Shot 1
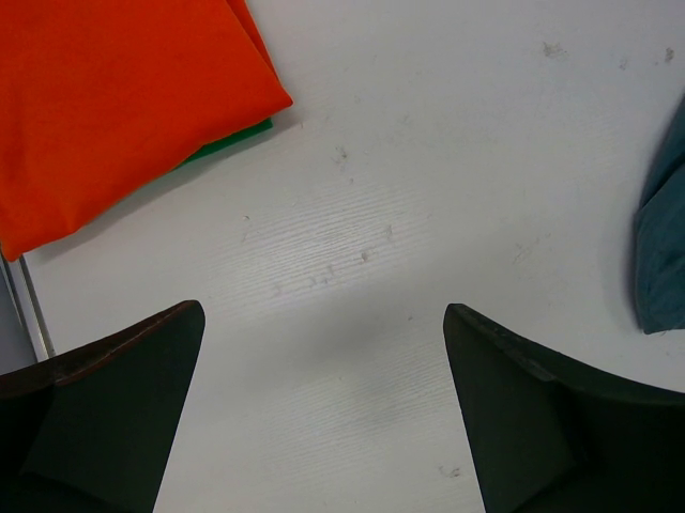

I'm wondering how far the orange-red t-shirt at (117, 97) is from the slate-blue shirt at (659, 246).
0.415 metres
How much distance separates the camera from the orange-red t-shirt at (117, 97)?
0.295 metres
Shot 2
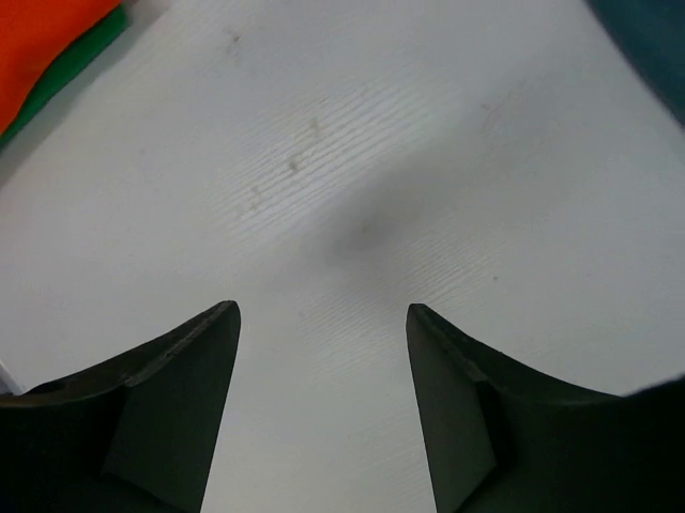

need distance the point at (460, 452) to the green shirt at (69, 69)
0.302 metres
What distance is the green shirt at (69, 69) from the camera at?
0.257 metres
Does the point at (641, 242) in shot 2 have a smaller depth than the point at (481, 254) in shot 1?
Yes
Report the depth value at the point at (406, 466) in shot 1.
0.338 metres
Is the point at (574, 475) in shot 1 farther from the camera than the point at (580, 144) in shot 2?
No
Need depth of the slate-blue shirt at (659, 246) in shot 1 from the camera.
0.312 metres
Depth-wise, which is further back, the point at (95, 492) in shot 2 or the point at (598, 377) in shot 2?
The point at (598, 377) in shot 2
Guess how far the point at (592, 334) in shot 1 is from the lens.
0.334 metres
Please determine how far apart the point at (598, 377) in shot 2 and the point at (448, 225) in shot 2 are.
0.151 metres
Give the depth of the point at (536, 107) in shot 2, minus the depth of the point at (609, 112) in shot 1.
-0.083 metres
